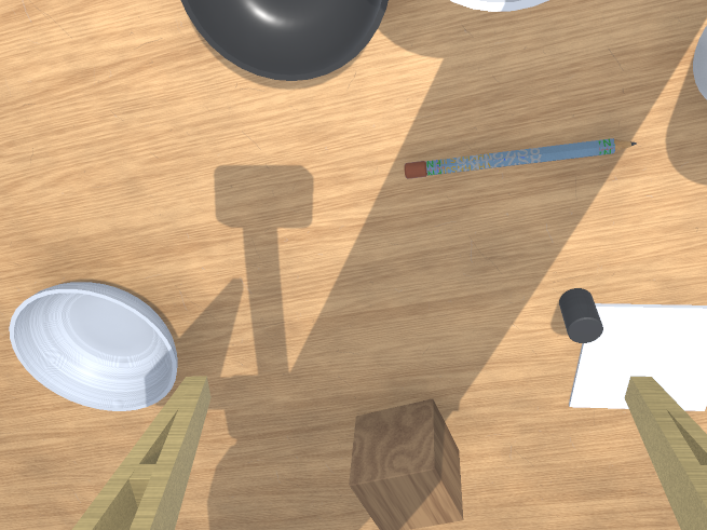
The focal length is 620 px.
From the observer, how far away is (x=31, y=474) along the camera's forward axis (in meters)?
0.574

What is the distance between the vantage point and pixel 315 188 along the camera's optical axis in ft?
1.230

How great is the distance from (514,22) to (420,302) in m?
0.186

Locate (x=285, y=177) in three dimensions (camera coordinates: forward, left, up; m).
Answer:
(0.372, 0.040, 0.052)

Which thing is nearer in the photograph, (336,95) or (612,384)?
(336,95)

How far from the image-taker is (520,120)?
339 mm

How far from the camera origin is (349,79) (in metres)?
0.334

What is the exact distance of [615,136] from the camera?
1.114ft

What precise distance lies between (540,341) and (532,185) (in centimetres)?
12.4

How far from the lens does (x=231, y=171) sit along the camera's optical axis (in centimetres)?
37.3

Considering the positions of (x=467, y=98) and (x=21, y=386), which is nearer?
(x=467, y=98)

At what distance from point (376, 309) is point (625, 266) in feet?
0.532

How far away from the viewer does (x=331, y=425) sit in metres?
0.500

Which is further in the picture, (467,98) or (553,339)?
(553,339)

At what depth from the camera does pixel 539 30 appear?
1.021 feet

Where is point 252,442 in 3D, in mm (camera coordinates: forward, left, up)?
(520, 84, -147)

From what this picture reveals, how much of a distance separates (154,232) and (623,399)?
34.9 centimetres

